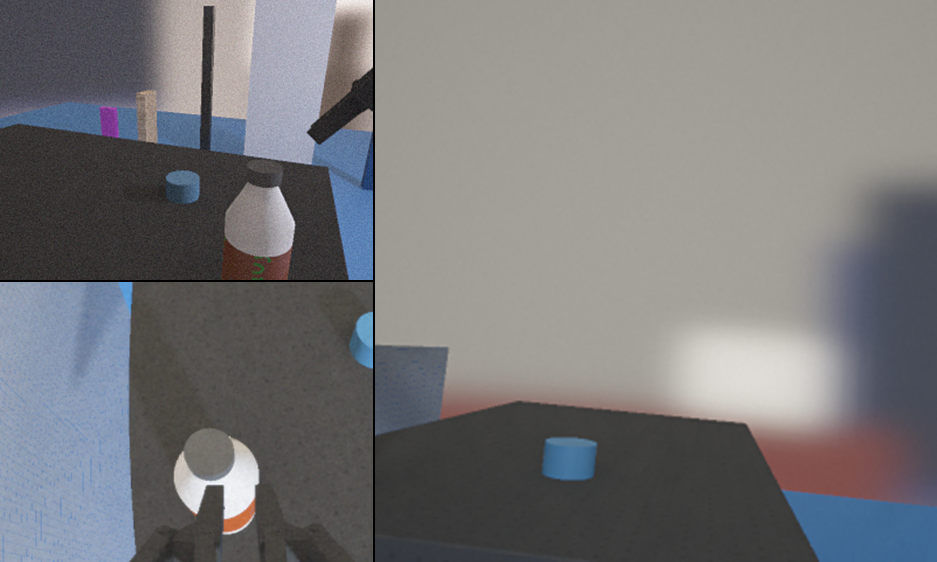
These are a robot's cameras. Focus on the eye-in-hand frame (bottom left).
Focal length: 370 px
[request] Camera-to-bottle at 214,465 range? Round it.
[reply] 8 inches
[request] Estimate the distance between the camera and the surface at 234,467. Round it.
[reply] 9 inches
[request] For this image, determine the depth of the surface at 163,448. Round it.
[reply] 16 inches
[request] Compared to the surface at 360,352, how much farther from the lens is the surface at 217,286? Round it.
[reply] 4 inches
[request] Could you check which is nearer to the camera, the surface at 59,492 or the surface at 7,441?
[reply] the surface at 7,441
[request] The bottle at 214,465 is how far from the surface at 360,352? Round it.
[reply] 11 inches
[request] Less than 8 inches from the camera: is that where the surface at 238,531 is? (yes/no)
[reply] no
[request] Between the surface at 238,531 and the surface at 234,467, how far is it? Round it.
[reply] 6 inches
